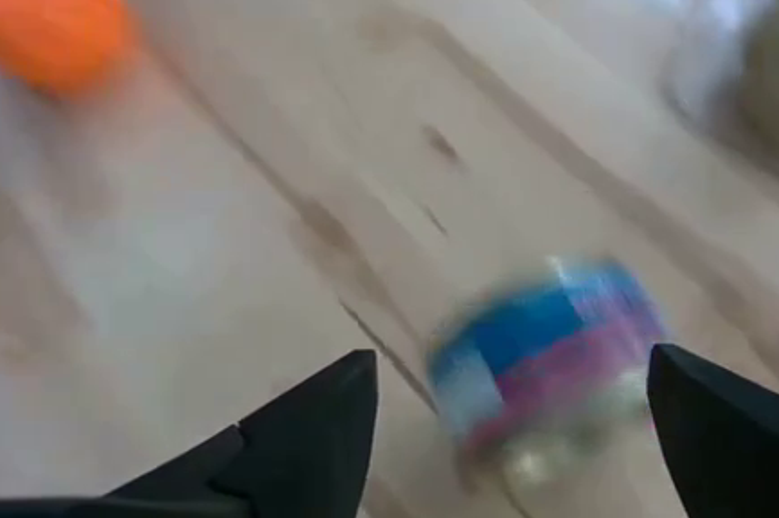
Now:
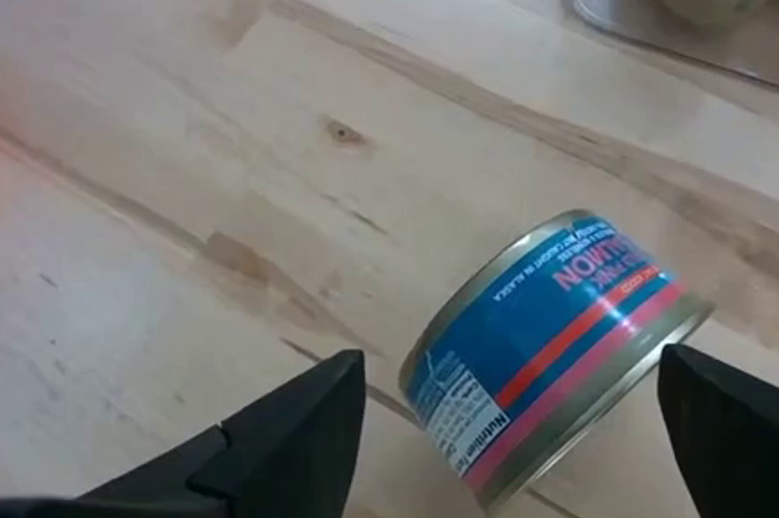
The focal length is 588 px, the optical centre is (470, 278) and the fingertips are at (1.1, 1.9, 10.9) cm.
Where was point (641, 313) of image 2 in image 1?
[634, 354]
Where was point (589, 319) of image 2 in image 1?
[589, 344]
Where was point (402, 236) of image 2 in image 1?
[459, 240]
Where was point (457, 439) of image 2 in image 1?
[460, 414]
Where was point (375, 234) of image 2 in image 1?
[437, 233]
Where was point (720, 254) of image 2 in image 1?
[736, 339]
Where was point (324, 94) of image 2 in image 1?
[439, 113]
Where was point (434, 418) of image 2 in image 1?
[446, 394]
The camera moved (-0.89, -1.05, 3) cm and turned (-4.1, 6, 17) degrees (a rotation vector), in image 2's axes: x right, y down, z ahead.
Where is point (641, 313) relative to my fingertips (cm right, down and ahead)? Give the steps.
In image 1: (634, 354)
Lens distortion: small
Corrected for the turn = (634, 354) rotated by (4.1, -6, -17) degrees = (578, 270)
Disparity in x = 578 − 641 = -63 px
Pixels from centre = 578 − 470 = 108 px
Depth = (focal length × move right − pixels from centre × move ahead) ÷ disparity = (588 × (-0.89) − 108 × 3) ÷ (-63) = (-523.32 − 324) ÷ (-63) = -847.32 ÷ (-63) = 13.4 cm
Right of the camera = (x − centre x) × depth ÷ focal length = (641 − 470) × 13.4 ÷ 588 = 3.9 cm
Down from the camera = (y − centre y) × depth ÷ focal length = (313 − 278) × 13.4 ÷ 588 = 0.8 cm
Offset = (right, down, depth) − fingertips = (3.9, 0.8, 13.4) − (1.1, 1.9, 10.9) = (2.8, -1.1, 2.5) cm
Between the fingers? no
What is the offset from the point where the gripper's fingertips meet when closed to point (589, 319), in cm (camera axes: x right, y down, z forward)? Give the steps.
In image 1: (589, 344)
Lens distortion: small
Corrected for the turn = (589, 344) rotated by (4.1, -6, -17) degrees = (534, 274)
Disparity in x = 534 − 589 = -55 px
Pixels from centre = 534 − 470 = 64 px
Depth = (focal length × move right − pixels from centre × move ahead) ÷ disparity = (588 × (-0.89) − 64 × 3) ÷ (-55) = (-523.32 − 192) ÷ (-55) = -715.32 ÷ (-55) = 13.0 cm
Right of the camera = (x − centre x) × depth ÷ focal length = (589 − 470) × 13.0 ÷ 588 = 2.6 cm
Down from the camera = (y − centre y) × depth ÷ focal length = (319 − 278) × 13.0 ÷ 588 = 0.9 cm
Offset = (right, down, depth) − fingertips = (2.6, 0.9, 13.0) − (1.1, 1.9, 10.9) = (1.5, -1.0, 2.1) cm
Between the fingers? no
